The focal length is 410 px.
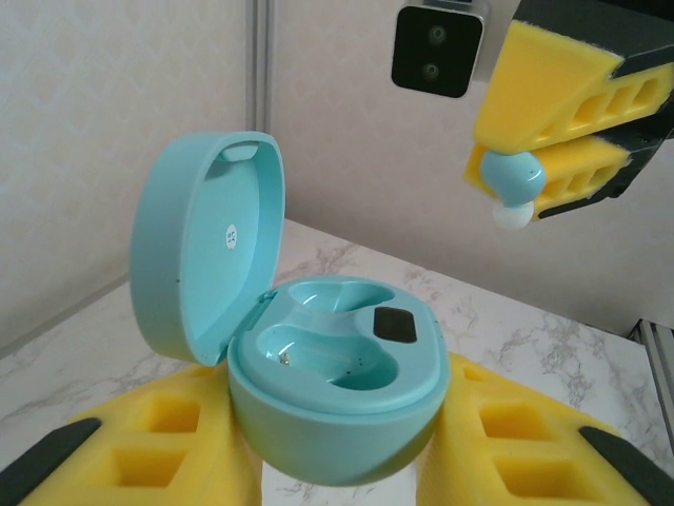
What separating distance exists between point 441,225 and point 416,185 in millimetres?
86

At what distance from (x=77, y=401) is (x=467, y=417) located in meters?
0.478

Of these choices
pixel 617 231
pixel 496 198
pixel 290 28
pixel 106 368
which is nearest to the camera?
pixel 496 198

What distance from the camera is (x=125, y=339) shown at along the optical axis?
1.637ft

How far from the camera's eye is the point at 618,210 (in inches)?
23.91

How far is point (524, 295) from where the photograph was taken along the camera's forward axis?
0.734 metres

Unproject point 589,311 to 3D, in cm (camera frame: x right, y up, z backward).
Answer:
(43.4, -10.0, -69.7)

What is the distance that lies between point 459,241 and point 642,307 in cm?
30.3

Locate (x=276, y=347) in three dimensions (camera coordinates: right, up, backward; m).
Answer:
(-0.011, -0.018, -0.077)

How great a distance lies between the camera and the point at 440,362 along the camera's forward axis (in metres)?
0.074

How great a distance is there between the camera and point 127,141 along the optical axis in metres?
0.546

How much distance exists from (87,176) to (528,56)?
534 mm

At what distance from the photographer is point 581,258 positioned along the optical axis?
0.663m

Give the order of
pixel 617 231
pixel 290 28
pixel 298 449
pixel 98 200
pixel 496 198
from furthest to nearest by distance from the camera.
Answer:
pixel 290 28
pixel 617 231
pixel 98 200
pixel 496 198
pixel 298 449

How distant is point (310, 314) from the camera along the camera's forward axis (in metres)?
0.088

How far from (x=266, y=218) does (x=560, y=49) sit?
95 mm

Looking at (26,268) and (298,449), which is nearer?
(298,449)

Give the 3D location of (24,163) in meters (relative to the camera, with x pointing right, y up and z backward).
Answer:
(-0.330, 0.094, -0.436)

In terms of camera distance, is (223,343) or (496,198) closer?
(223,343)

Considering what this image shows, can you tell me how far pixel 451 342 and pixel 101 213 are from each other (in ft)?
1.654

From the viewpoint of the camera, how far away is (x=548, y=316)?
63.7cm

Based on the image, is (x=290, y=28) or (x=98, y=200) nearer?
(x=98, y=200)

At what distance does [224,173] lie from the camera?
0.271 feet
